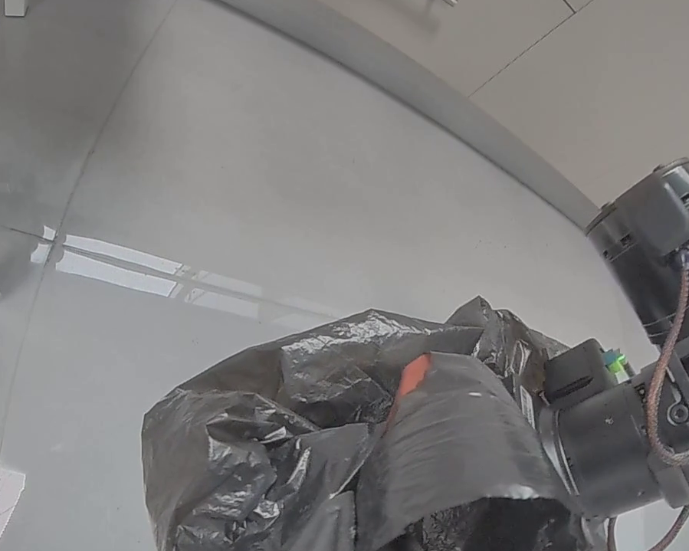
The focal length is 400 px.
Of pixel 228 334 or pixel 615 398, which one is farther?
pixel 228 334

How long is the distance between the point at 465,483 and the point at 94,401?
34.2 centimetres

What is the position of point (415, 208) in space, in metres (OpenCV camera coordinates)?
(0.113, -0.108, 0.632)

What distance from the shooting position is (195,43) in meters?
0.496

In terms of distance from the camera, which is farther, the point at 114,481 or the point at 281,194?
the point at 281,194

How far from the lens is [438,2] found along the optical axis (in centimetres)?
49.0

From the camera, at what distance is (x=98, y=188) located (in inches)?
14.33

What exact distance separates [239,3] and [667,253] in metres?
0.667

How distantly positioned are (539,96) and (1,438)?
0.838 m

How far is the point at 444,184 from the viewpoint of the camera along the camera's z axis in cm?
70.2

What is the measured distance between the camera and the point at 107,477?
0.282m

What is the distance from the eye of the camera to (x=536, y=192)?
932mm

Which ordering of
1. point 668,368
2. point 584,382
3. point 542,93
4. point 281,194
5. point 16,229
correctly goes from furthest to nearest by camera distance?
point 542,93
point 281,194
point 16,229
point 584,382
point 668,368

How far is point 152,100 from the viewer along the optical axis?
430 mm

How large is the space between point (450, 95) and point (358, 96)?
0.557 feet

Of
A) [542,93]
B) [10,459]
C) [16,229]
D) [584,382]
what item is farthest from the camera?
[542,93]

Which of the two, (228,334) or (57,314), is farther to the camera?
(228,334)

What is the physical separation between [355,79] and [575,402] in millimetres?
652

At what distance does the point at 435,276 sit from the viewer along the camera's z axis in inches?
23.82

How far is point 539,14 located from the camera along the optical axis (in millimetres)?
477

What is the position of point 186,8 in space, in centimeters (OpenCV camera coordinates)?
(-23.5, -40.0, 50.7)

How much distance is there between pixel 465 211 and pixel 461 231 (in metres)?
0.055

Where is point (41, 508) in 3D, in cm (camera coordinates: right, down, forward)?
(-24.8, 18.5, 24.1)
